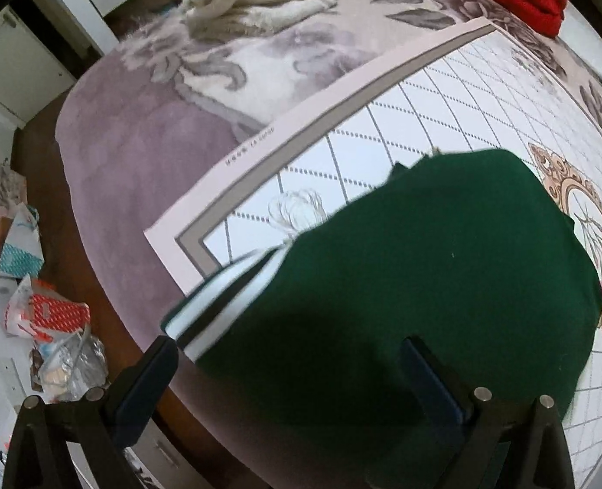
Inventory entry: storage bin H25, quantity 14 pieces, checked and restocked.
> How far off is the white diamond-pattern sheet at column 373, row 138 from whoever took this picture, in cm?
25.2 cm
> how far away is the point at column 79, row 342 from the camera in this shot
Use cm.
58.1 cm
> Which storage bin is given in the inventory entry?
The storage bin is H25.
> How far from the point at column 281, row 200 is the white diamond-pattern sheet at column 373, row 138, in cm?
11.7 cm
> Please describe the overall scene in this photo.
A dark green piece of fabric with a striped end lies on a white mat with a diamond pattern and a grey and pale pink border. The mat rests on a soft mauve floral cover, and dark gripper fingers reach in from the bottom of the view. Some plastic bags and packets sit off to the left, next to a brown floor.
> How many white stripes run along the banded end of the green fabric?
There are two white stripes.
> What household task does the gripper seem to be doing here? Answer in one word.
Folding
